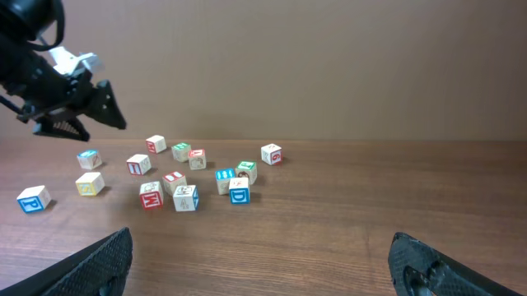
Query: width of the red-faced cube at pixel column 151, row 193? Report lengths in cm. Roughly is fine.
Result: 3cm
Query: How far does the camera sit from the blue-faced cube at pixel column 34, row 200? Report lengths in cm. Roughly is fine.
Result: 43cm
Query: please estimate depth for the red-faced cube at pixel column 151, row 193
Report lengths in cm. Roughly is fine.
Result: 41cm
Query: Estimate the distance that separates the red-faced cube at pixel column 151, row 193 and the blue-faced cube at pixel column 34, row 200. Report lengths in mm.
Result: 198mm
